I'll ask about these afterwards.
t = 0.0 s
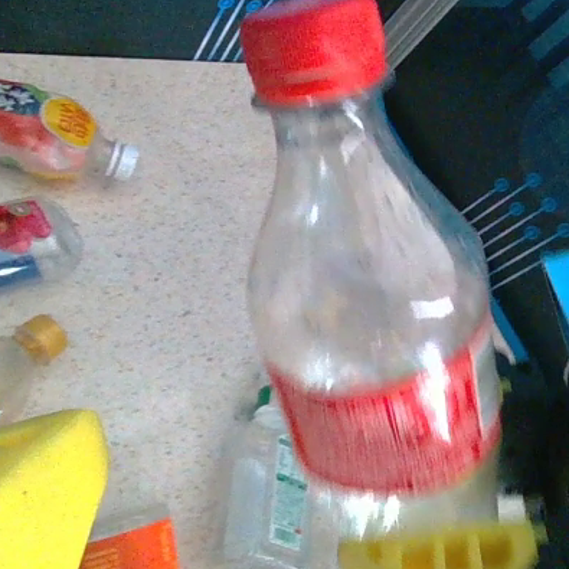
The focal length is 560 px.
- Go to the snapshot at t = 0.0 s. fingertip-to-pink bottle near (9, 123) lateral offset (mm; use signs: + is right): -248
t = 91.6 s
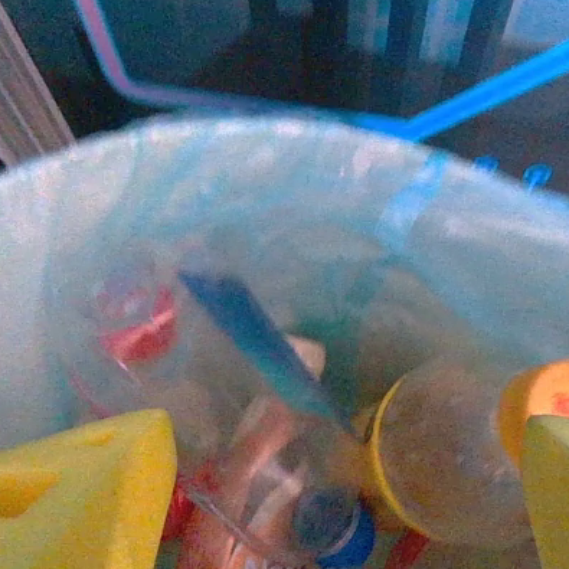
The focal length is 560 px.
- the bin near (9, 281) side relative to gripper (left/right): left
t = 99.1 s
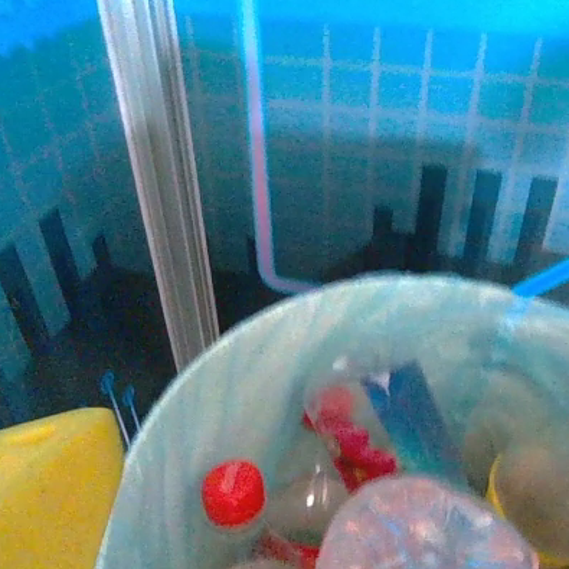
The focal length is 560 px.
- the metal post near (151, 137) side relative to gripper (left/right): left
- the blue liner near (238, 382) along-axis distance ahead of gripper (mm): 158
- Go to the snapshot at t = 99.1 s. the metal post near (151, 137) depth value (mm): 454
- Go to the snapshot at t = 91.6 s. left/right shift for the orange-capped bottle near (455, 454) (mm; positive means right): +36
